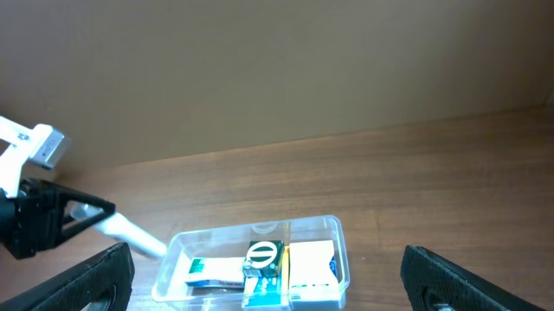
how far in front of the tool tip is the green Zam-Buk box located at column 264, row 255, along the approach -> Roughly 12.0 inches ahead of the tips.
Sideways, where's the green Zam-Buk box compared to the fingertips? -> 0.8 inches to the left to line up with the green Zam-Buk box.
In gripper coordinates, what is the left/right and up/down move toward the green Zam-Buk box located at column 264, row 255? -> In the gripper frame, pointing the fingers straight at the green Zam-Buk box located at column 264, row 255 calls for a shift of 0.8 inches to the left and 11.7 inches down.
